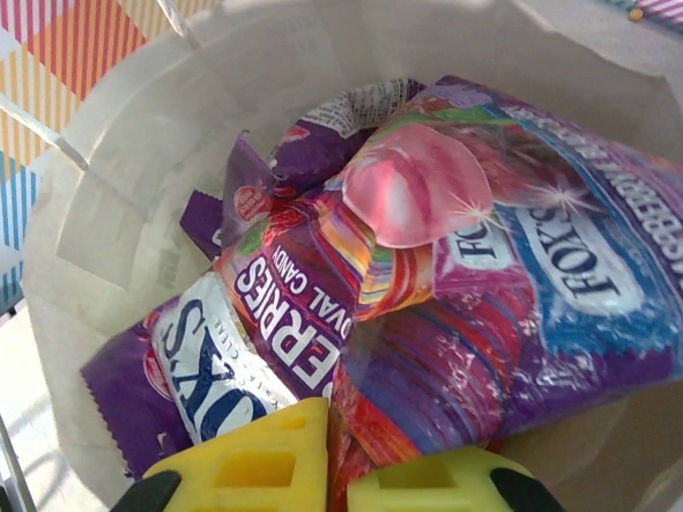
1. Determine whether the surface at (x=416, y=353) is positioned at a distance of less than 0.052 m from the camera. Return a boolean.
False
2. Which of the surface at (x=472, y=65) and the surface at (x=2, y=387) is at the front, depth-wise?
The surface at (x=472, y=65).
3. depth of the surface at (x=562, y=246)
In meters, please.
0.078 m.
